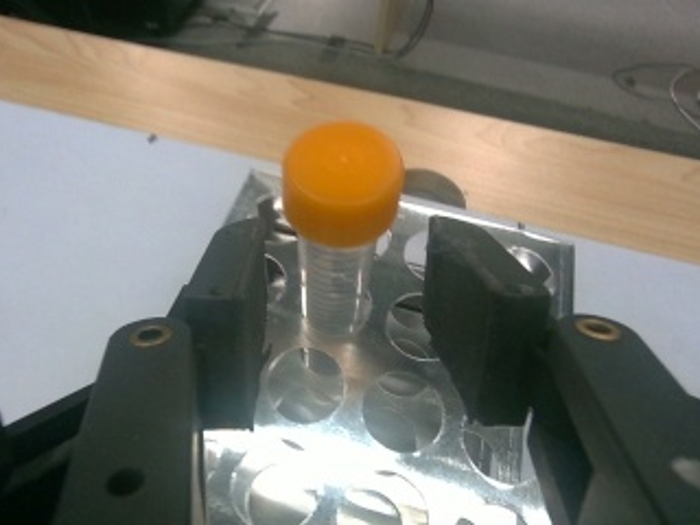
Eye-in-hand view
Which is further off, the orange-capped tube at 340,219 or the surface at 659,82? The surface at 659,82
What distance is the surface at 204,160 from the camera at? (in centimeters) 25.1 centimeters
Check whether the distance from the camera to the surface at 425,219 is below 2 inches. No
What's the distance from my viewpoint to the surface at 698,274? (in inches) 9.3 inches
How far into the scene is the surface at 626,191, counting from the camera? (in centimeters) 29.0 centimeters
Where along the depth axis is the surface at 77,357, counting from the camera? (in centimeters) 18.6 centimeters
